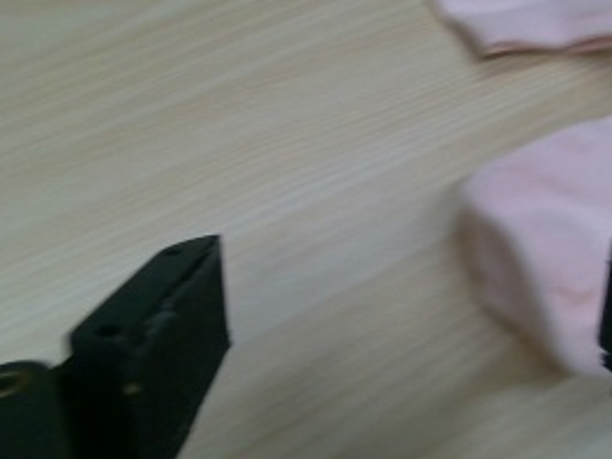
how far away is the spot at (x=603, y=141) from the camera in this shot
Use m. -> Somewhere near 0.154 meters.
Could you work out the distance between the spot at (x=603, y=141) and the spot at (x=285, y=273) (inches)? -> It comes to 4.4 inches.
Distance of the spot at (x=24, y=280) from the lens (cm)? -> Approximately 14.2 centimeters.
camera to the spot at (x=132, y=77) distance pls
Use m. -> Looks like 0.172 meters.
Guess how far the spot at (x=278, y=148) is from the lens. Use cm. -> The spot at (x=278, y=148) sits about 15.7 centimeters away.
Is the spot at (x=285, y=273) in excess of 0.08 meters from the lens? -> Yep.
